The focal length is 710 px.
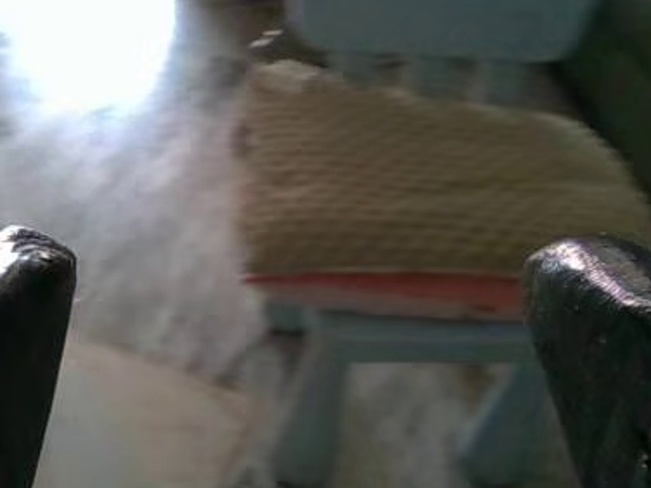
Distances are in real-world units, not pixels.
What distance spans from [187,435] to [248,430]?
0.083 meters

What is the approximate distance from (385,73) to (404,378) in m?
0.453

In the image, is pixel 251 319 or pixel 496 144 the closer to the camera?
pixel 496 144

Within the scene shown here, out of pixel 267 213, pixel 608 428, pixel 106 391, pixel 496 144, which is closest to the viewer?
pixel 608 428

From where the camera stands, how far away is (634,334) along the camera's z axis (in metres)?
0.079

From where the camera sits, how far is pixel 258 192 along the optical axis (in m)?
0.699

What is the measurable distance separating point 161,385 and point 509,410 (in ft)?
1.540

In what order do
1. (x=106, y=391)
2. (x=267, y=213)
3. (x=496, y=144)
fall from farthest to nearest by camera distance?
(x=106, y=391) > (x=496, y=144) > (x=267, y=213)

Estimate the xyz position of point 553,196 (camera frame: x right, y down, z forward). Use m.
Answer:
(0.234, -0.049, 0.759)

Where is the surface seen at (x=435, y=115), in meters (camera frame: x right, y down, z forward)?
(0.126, -0.149, 0.831)

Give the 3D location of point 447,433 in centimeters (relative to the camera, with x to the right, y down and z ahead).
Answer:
(16.9, 26.7, 101.7)

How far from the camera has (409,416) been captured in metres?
1.025

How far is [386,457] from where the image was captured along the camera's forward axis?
3.197 feet

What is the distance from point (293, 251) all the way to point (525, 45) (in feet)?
1.385

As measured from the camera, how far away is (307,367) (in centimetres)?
80.4

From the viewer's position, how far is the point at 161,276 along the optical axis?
3.744 ft

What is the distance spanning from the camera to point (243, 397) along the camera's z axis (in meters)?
1.004

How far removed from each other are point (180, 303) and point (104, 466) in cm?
29.0

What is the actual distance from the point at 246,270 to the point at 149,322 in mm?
459

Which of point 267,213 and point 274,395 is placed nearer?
point 267,213

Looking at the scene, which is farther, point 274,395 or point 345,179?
point 274,395

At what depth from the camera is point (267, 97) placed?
78.9cm

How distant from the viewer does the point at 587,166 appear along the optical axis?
2.690ft
